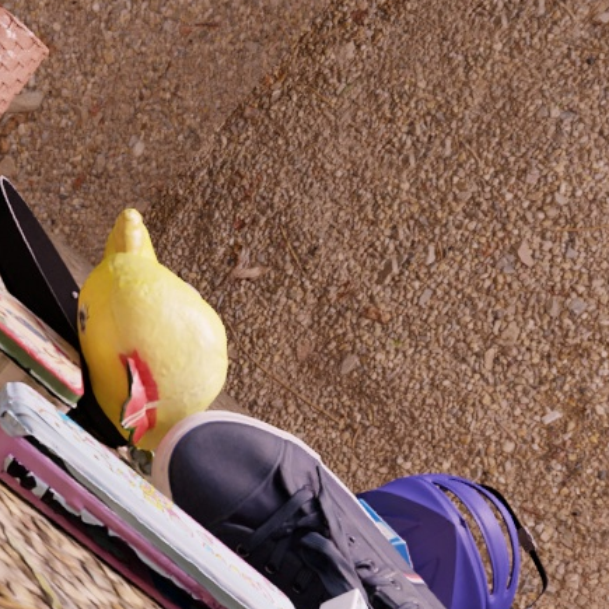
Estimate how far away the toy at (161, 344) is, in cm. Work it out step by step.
Edge pixels: (107, 238), (223, 388)
True span ~ 12.7 cm
Apparent span = sqrt((223 - 107)**2 + (388 - 238)**2) = 190 px
Focal length ~ 1280 px
Depth = focal length * true span / apparent span = 1280 * 12.7 / 190 = 85.6 cm
